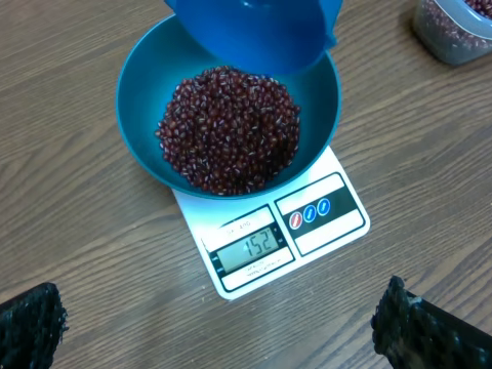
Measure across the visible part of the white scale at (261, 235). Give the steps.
Physical size ~ 15.1 cm
Opposite edges: (198, 247), (348, 181)
Apparent size = sqrt((348 - 198)**2 + (247 - 181)**2) = 164 px
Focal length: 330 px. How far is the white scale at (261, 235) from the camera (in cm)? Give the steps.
Distance from the camera = focal length * physical size / apparent size = 330 * 15.1 / 164 = 30.4 cm
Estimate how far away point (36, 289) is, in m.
0.09
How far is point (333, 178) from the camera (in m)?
0.31
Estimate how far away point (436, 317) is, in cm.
7.4
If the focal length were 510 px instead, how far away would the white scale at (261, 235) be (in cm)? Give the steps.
Distance from the camera = focal length * physical size / apparent size = 510 * 15.1 / 164 = 47.0 cm
